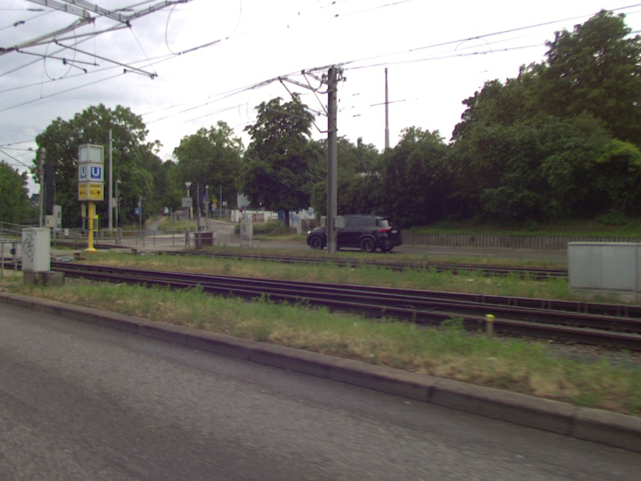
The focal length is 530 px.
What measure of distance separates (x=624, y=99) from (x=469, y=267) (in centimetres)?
2173

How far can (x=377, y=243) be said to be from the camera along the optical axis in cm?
2484

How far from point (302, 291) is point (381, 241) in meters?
13.7

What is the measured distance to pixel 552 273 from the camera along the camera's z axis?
623 inches

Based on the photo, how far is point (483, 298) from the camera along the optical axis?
1027cm

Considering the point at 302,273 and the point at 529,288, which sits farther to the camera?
the point at 302,273

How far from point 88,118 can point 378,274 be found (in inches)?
2304

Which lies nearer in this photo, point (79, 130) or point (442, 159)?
point (442, 159)

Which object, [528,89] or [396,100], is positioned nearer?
[396,100]

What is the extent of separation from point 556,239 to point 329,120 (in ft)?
39.9

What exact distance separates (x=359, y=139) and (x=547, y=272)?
1912cm

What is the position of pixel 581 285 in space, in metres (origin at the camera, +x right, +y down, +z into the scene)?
(5.93, 0.99, 12.86)

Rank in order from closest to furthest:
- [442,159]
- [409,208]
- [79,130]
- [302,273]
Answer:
[302,273] < [442,159] < [409,208] < [79,130]

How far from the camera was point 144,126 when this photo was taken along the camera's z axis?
64.5m

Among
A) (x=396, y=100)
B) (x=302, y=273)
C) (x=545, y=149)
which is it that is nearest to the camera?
(x=302, y=273)

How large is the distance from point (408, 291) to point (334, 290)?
1.51m

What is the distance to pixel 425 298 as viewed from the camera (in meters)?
9.84

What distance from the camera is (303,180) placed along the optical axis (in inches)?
1708

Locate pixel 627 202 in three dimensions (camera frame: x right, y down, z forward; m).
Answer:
(14.77, -1.86, 27.20)

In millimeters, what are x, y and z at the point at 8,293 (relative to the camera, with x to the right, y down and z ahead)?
(-5785, 971, 9392)

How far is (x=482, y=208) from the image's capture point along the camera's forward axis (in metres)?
31.6

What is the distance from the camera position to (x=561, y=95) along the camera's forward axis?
3389 centimetres

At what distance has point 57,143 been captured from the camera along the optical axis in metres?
59.8
